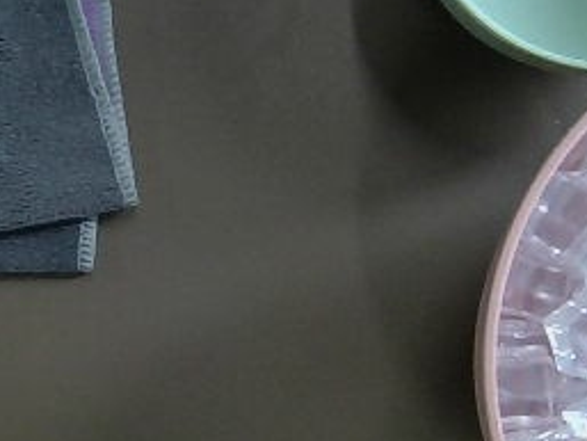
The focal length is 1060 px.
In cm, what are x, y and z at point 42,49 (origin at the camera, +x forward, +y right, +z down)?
(38.0, -9.0, -6.1)

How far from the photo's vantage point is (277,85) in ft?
1.307

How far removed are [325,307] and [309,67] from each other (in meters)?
0.088

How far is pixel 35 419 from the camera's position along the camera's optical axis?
373mm

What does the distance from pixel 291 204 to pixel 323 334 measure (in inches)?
1.94

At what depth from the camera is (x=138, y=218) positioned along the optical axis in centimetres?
38.7

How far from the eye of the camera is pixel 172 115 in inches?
15.47

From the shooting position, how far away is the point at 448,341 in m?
0.393

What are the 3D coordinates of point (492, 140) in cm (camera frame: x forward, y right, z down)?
(40.5, 7.2, -2.8)

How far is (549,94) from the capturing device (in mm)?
410

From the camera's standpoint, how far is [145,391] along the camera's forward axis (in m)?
0.379

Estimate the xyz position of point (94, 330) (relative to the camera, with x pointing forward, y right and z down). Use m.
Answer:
(0.380, -0.072, 0.040)

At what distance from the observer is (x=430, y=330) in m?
0.393

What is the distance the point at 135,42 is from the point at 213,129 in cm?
4.3

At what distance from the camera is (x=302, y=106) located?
39.8cm

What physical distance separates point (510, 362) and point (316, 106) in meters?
0.130

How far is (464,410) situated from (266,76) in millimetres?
142
